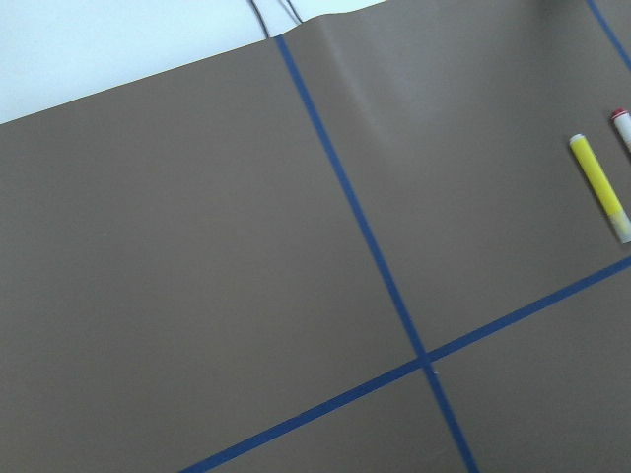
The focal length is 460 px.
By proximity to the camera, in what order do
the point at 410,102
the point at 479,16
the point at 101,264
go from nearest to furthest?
the point at 101,264, the point at 410,102, the point at 479,16

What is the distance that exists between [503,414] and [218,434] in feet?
0.898

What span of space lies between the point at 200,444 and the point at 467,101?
0.462 metres

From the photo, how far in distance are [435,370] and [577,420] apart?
15.0 centimetres

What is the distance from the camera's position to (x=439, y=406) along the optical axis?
44.3cm

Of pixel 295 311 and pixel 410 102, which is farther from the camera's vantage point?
pixel 410 102

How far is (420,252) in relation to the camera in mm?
481

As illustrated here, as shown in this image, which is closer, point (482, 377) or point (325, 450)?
point (325, 450)

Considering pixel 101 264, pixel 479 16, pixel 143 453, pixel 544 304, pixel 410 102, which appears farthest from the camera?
pixel 479 16

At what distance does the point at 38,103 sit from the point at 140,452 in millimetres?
398

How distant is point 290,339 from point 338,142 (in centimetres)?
21.9

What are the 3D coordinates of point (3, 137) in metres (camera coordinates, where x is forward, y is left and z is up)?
(0.472, 0.323, 0.105)

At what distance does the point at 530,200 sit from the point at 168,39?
0.468 metres

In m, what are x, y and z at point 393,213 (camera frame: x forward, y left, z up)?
(0.489, -0.084, 0.027)

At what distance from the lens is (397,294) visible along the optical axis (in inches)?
18.39

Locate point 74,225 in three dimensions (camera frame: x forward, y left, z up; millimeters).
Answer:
(455, 240, 13)

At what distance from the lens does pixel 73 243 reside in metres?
0.451

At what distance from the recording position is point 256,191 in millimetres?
481

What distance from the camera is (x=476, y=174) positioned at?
1.670 feet

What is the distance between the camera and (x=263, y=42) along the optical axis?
0.527m

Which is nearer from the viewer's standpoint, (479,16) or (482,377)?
(482,377)

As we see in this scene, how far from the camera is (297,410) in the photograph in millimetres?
430

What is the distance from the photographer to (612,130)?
1.770ft
